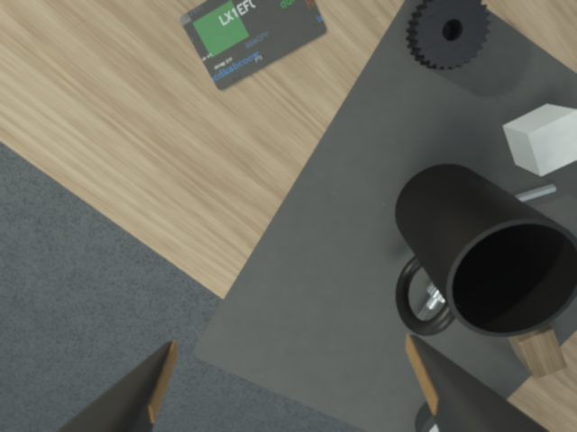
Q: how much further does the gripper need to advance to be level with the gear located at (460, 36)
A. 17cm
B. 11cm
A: A
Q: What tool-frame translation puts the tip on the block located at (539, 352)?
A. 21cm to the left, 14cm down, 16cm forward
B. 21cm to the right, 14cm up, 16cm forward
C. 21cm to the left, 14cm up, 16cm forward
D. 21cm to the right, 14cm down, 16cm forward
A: D
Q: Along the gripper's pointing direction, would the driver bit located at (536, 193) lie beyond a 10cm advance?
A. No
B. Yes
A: B
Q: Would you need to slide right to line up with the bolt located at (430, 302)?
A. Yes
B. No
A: A
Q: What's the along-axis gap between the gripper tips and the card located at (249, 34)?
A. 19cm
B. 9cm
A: A
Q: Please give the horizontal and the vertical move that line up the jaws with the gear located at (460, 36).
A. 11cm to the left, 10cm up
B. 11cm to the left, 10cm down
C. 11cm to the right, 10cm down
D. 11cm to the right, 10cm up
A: D
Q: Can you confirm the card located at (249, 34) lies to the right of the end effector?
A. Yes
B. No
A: B
